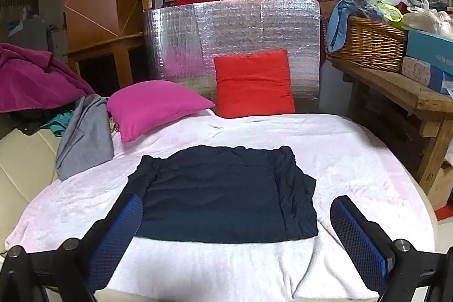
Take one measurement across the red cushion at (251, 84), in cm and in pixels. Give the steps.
True span ≈ 38.7 cm
Edges: (216, 87), (290, 81)
Span in pixels = √((290 - 216)² + (87 - 81)²) = 74 px
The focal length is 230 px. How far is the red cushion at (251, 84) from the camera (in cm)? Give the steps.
Depth = focal length × true span / span in pixels = 230 × 38.7 / 74 = 120.3 cm
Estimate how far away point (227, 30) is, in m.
1.18
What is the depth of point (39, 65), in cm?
66.9
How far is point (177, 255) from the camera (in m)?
0.41
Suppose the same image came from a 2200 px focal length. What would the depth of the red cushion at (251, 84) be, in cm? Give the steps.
Depth = focal length × true span / span in pixels = 2200 × 38.7 / 74 = 1150.5 cm
